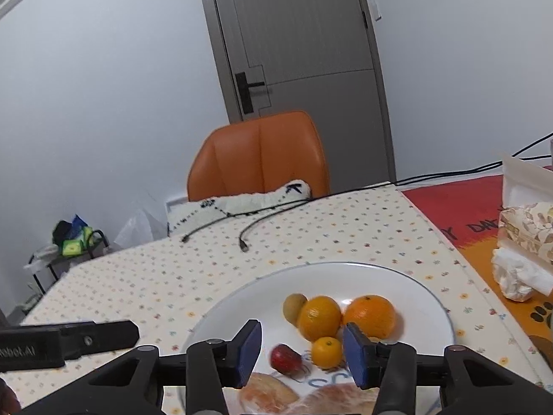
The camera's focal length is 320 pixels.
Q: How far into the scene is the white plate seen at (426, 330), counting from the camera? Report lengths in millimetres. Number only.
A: 219
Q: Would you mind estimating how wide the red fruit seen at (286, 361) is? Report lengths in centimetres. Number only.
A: 2.7
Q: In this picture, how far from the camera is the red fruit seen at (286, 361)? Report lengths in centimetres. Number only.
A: 22.7
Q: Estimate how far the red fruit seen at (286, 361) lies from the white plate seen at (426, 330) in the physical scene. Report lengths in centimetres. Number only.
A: 10.8
